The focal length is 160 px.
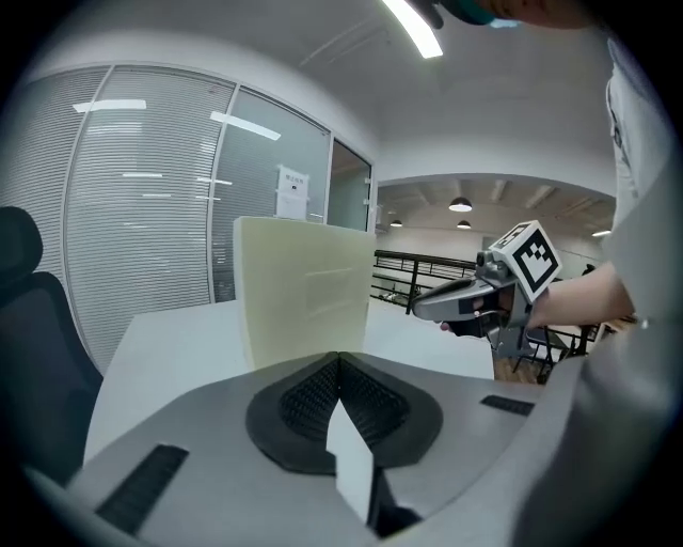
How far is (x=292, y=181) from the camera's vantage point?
1.349 meters

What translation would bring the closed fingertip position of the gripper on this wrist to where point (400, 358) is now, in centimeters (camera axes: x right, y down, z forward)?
(16.1, 18.1, 29.2)

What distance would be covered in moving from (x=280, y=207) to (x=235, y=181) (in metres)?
0.434

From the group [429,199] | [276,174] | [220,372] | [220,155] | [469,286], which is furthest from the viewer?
[429,199]

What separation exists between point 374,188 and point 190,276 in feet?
8.331

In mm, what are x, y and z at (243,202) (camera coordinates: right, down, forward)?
(-748, -560, 1084)

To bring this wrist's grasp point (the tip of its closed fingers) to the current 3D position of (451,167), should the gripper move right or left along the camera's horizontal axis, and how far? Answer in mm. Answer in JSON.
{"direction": "right", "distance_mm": 1492}

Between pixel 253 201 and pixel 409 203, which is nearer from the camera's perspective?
pixel 253 201

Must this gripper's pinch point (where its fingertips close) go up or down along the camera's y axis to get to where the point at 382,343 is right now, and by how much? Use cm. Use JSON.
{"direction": "down", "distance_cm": 16.5}

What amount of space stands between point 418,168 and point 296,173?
70.18 inches

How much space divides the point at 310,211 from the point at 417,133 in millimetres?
2147

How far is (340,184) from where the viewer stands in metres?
1.993

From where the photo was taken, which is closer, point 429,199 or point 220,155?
point 220,155

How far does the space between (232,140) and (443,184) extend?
4127mm

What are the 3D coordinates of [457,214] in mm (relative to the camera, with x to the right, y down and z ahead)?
(3584, -1843, 4121)

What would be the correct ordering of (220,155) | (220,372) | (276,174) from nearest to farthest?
(220,372) < (220,155) < (276,174)

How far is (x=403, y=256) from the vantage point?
239.1 cm

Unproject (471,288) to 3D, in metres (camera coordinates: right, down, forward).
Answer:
(0.159, 0.018, 0.163)

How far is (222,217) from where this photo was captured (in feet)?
3.248

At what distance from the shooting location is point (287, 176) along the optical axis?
129.9cm

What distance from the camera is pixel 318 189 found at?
1.581 m

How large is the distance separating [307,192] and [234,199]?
714 millimetres

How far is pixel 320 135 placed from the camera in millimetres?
1446

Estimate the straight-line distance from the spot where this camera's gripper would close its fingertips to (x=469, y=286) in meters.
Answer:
0.173

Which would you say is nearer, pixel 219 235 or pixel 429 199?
pixel 219 235

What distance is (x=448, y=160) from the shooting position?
167.1cm

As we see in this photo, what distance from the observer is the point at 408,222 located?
4.821 meters
